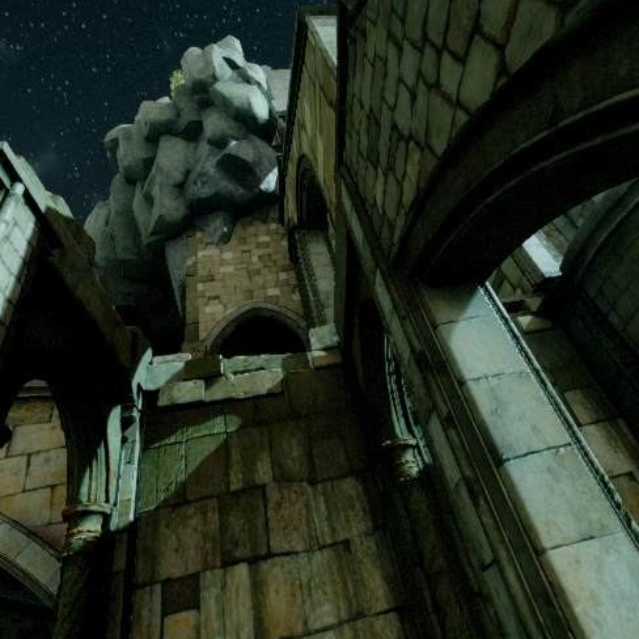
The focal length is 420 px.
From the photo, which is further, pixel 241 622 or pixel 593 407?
pixel 593 407

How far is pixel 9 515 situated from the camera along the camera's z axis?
6577mm

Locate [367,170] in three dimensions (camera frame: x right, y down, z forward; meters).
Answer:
(0.46, -1.38, 3.99)

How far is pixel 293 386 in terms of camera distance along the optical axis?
691cm

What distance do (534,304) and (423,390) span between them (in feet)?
20.2

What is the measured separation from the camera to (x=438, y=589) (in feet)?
14.7

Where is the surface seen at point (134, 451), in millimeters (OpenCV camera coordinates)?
(-2614, 1891, 6059)

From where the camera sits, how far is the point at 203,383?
6.77m

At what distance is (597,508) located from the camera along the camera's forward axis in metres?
2.16

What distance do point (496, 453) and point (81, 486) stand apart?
16.6 feet

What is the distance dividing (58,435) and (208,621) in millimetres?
4387

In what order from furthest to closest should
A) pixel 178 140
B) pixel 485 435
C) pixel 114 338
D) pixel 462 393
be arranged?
pixel 178 140, pixel 114 338, pixel 462 393, pixel 485 435

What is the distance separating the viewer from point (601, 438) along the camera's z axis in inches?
242

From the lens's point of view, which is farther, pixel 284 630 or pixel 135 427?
pixel 135 427

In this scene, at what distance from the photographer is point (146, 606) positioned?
4956mm

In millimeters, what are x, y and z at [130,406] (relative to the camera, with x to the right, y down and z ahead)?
(-2788, 1315, 6367)

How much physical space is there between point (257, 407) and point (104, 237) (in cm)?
2199

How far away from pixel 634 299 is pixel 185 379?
23.5 ft

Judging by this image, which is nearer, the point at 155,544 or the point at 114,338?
the point at 155,544

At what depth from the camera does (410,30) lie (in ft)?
8.42

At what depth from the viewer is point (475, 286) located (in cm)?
330

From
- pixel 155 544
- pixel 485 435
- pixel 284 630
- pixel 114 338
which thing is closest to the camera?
pixel 485 435

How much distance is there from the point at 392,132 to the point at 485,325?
1581 millimetres
